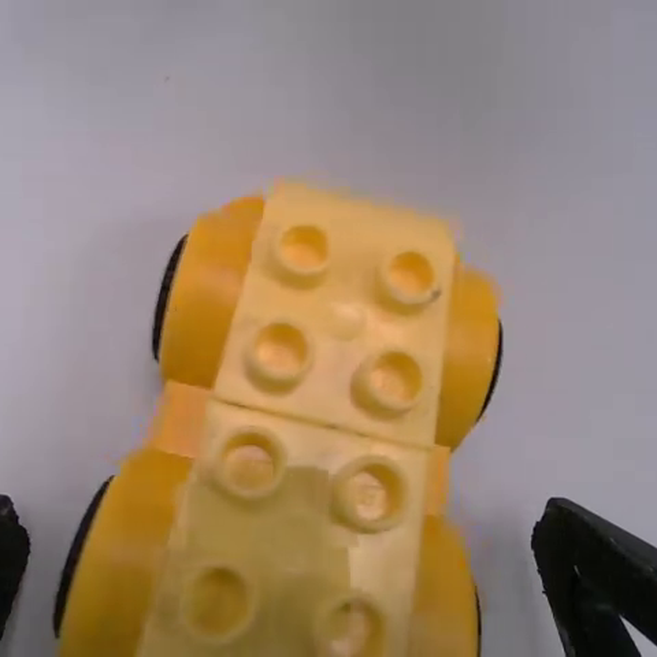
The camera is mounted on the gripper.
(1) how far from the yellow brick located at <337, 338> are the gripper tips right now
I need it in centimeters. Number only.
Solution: 4
